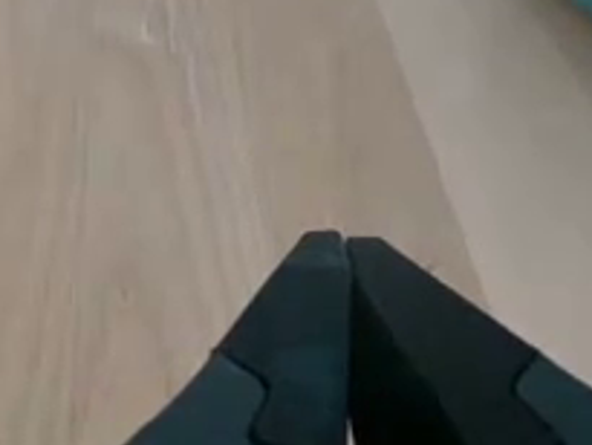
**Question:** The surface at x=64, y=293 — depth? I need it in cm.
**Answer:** 22.6

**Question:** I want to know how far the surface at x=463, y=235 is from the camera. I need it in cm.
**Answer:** 23.1

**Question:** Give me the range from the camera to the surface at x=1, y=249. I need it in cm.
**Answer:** 23.7

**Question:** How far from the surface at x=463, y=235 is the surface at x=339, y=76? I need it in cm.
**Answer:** 6.9

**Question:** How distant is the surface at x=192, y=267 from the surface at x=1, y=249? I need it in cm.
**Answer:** 5.0

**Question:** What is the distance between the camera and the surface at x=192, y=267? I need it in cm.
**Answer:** 23.0

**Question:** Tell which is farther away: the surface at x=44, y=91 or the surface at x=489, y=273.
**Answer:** surface at x=44, y=91

